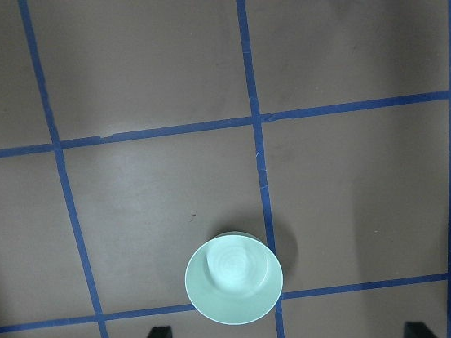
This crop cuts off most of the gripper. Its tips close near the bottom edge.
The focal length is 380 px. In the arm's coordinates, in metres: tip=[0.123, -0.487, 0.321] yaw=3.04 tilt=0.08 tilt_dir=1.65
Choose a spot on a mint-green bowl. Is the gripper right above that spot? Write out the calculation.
Mint-green bowl: at (233, 273)
Spot straight below the gripper: (265, 195)
Error right in the image ~ -0.044 m
Error up in the image ~ -0.105 m
Image right, in the arm's axes = (cos(yaw), sin(yaw)) = (cos(3.04), sin(3.04)) = (-0.995, 0.101)
Image up, in the arm's axes = (-sin(yaw), cos(yaw)) = (-0.101, -0.995)
Move = error right * image right + error up * image up = -0.044 * (-0.995, 0.101) + (-0.105) * (-0.101, -0.995) = (0.054, 0.100) m
Goal = tip + move = (0.123, -0.487) + (0.054, 0.100) = (0.177, -0.387) m
Length of the move = sqrt(0.054**2 + 0.100**2) = 0.114 m
Lined up (within 0.02 m)? 0.114 >= 0.02, so no
